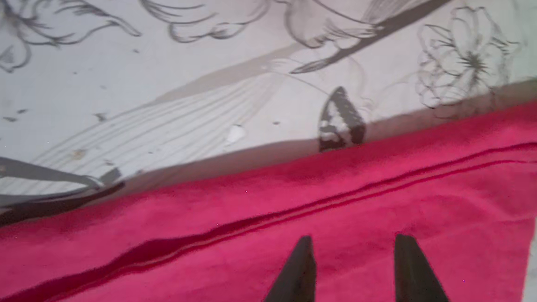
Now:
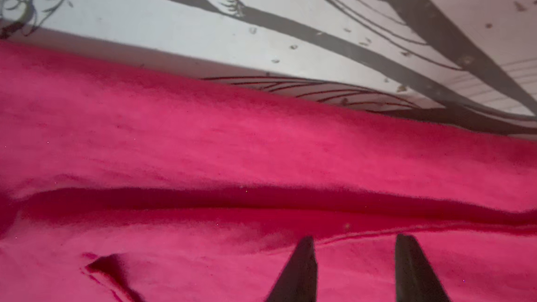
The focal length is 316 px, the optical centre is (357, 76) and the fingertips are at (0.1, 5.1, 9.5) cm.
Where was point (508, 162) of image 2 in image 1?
[59, 234]
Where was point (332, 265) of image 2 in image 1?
out of view
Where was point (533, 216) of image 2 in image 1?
[118, 261]
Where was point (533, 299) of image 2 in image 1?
out of view
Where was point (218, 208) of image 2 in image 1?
out of view
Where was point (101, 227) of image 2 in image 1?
out of view
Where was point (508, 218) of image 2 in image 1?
[99, 272]
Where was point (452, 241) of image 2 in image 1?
out of view
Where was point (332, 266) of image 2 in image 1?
out of view
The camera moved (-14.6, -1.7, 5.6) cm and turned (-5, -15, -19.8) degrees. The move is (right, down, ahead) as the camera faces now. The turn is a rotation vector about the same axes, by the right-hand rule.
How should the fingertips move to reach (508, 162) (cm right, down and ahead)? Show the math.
Same point in image 1: (59, 234)
Lens distortion: small
Corrected for the turn = (59, 234) rotated by (5, 15, 19.8) degrees = (168, 102)
Parallax in x = 168 - 508 = -340 px
Pixels from centre = 168 - 357 = -189 px
Depth = (focal length · move right - pixels from centre · move ahead) / parallax = (316 · (-14.6) - (-189) · 5.6) / (-340) = (-4613.6 - (-1058.4)) / (-340) = -3555.2 / (-340) = 10.5 cm
Right of the camera ≈ 5.0 cm
Down from the camera ≈ 2.6 cm
Offset = (right, down, depth) - fingertips = (5.0, 2.6, 10.5) - (0.1, 5.1, 9.5) = (4.9, -2.5, 1.0) cm
Between the fingers? no
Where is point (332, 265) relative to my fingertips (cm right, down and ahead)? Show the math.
Same point in image 1: out of view, so can't triangulate
Depth by eye ≈ 14.2 cm
Right of the camera ≈ -1.1 cm
Down from the camera ≈ 7.9 cm
Offset = (right, down, depth) - fingertips = (-1.1, 7.9, 14.2) - (0.1, 5.1, 9.5) = (-1.2, 2.8, 4.7) cm
Between the fingers? no
